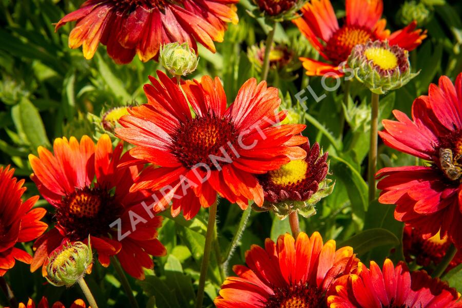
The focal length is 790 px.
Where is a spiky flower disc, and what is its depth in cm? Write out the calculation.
Position in the image: (296, 185)
Endpoints: (257, 210), (326, 160)
Size in pixels = √((326 - 257)² + (210 - 160)²) = 85 px
True size ≈ 3.2 cm
Distance from the camera = focal length × true size / size in pixels = 790 × 3.2 / 85 = 29.7 cm
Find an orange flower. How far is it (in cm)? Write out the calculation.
Position in the image: (208, 142)
Endpoints: (120, 137), (305, 140)
Size in pixels = √((305 - 120)² + (140 - 137)²) = 185 px
True size ≈ 7.2 cm
Distance from the camera = focal length × true size / size in pixels = 790 × 7.2 / 185 = 30.7 cm
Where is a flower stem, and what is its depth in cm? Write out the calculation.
Position in the image: (373, 145)
Endpoints: (370, 200), (374, 93)
Size in pixels = √((374 - 370)² + (200 - 93)²) = 107 px
True size ≈ 4.8 cm
Distance from the camera = focal length × true size / size in pixels = 790 × 4.8 / 107 = 35.4 cm
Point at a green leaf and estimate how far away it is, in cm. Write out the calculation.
Position in the image: (370, 240)
Endpoints: (339, 245), (396, 236)
Size in pixels = √((396 - 339)² + (245 - 236)²) = 58 px
True size ≈ 2.4 cm
Distance from the camera = focal length × true size / size in pixels = 790 × 2.4 / 58 = 32.7 cm
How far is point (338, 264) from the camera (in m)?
0.303
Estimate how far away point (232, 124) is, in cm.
32.1
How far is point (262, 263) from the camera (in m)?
0.314
